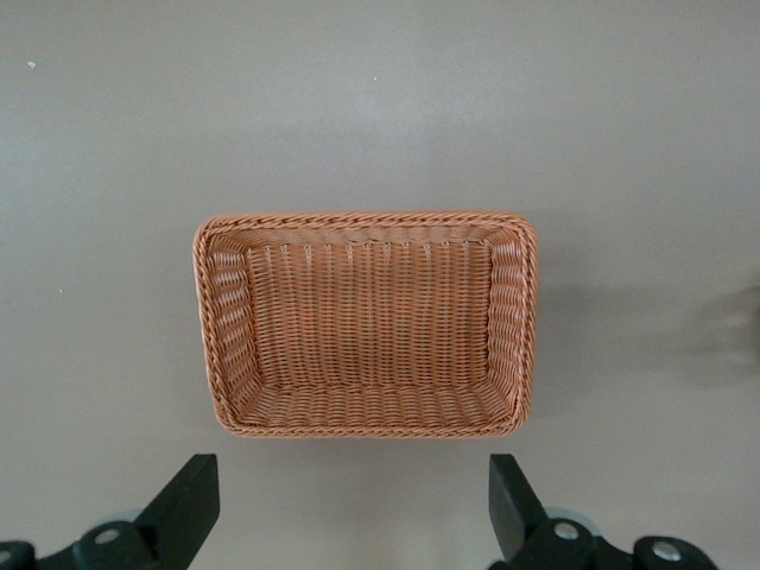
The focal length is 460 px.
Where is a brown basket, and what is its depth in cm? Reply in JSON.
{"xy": [362, 221], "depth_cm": 44.8}
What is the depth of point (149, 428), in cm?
56.3
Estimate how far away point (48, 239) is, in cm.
51.4
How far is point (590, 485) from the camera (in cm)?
56.8
